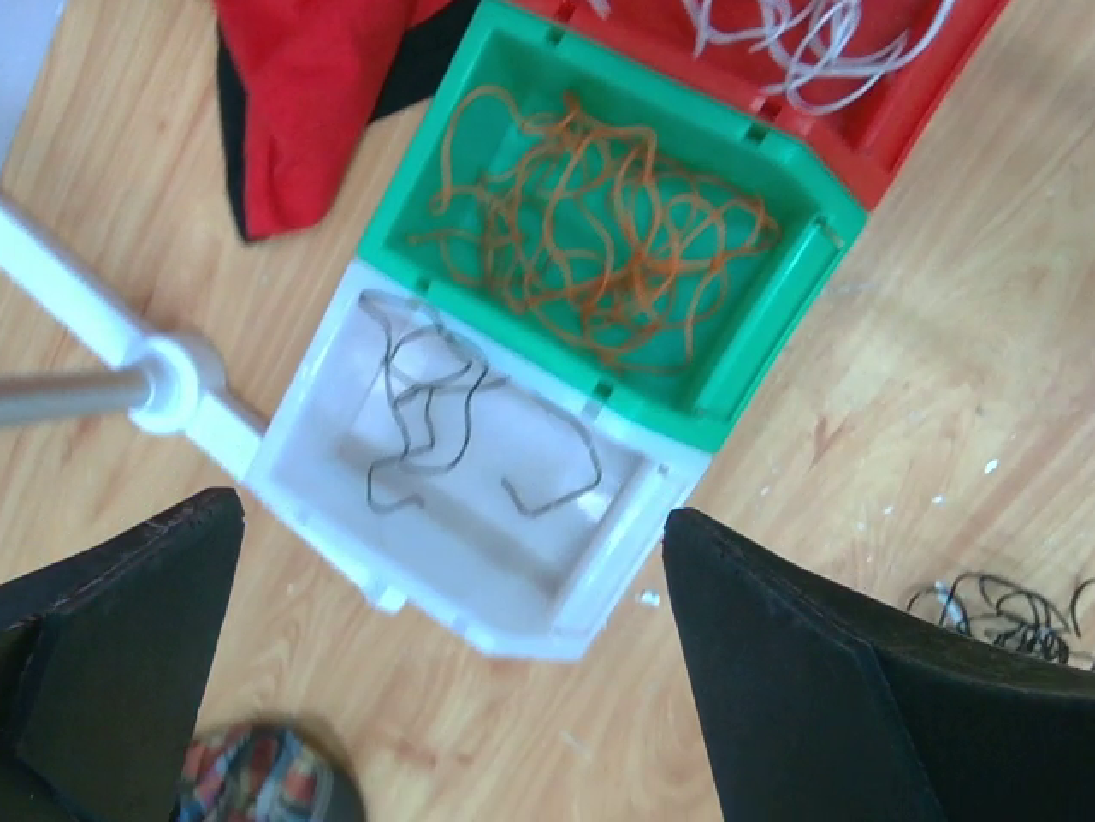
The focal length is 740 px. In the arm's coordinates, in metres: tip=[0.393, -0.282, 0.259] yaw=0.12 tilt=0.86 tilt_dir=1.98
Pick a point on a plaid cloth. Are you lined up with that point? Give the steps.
Plaid cloth: pixel (255, 774)
Where the gripper would land if lowered straight down: (597, 431)
Error right in the image ≈ -0.191 m
Error up in the image ≈ -0.211 m
Image right, in the arm's axes = (cos(yaw), sin(yaw)) = (cos(0.12), sin(0.12)) = (0.993, 0.120)
Image up, in the arm's axes = (-sin(yaw), cos(yaw)) = (-0.120, 0.993)
Move = error right × image right + error up × image up = -0.191 × (0.993, 0.120) + (-0.211) × (-0.120, 0.993) = (-0.164, -0.232) m
New position = tip + move = (0.393, -0.282) + (-0.164, -0.232) = (0.229, -0.514) m
Distance to move = √((-0.164)² + (-0.232)²) = 0.284 m
Lined up (within 0.02 m)? 0.284 ≥ 0.02, so no
